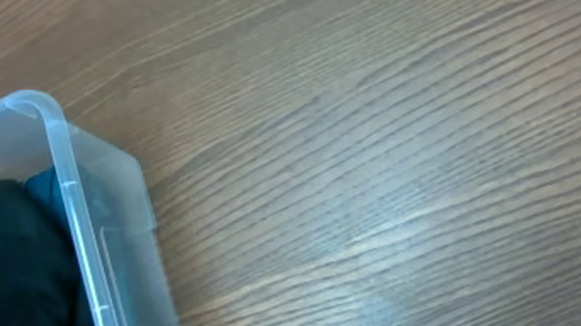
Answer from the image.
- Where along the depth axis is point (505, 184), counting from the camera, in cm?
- Around 41.0 centimeters
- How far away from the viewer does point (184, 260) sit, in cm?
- Around 46.5 centimeters
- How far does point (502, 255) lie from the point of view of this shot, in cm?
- Around 40.2 centimeters
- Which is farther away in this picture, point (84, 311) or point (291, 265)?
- Point (291, 265)
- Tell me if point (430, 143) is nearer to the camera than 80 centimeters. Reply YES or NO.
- YES
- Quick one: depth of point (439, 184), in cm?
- Around 42.2 centimeters
